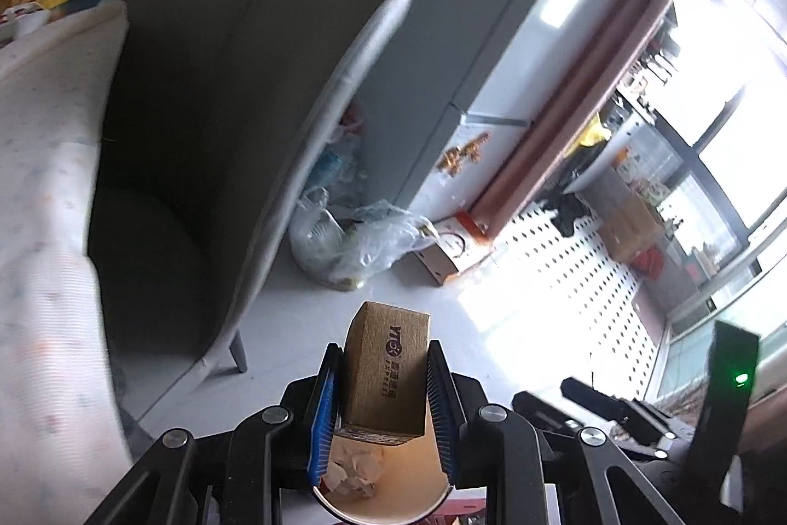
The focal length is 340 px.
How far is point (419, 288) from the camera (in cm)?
114.2
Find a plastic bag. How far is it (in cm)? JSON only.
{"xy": [337, 256], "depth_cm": 93.4}
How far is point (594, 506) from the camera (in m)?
0.044
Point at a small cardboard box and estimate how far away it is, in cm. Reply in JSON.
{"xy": [382, 387], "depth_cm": 10.3}
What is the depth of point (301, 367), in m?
0.836
